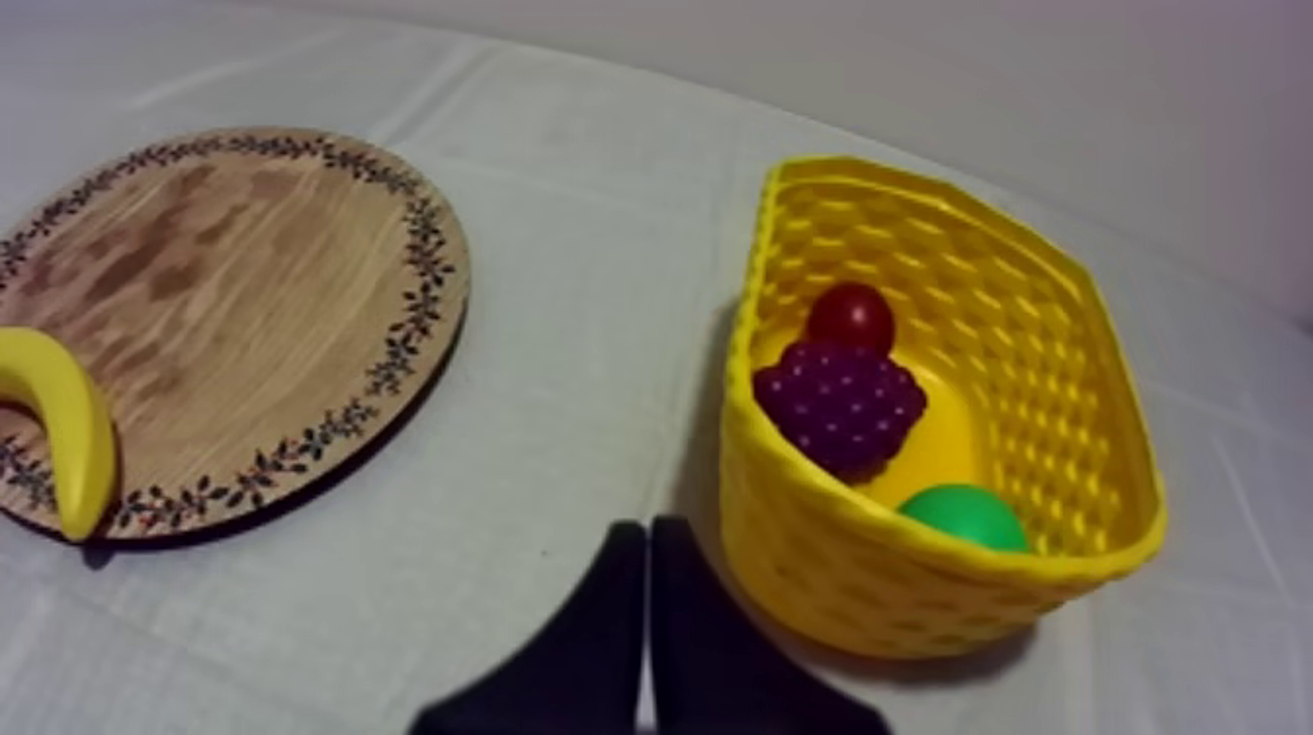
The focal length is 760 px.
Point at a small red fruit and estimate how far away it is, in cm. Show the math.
Position in the image: (854, 315)
Opposite edges: (812, 307), (893, 323)
Apparent size = √((893 − 812)² + (323 − 307)²) = 83 px
Real size ≈ 4.2 cm
Distance = focal length × real size ÷ apparent size = 760 × 4.2 ÷ 83 = 38.5 cm
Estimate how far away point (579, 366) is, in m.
0.360
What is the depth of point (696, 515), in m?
0.317
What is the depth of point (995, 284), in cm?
37.3
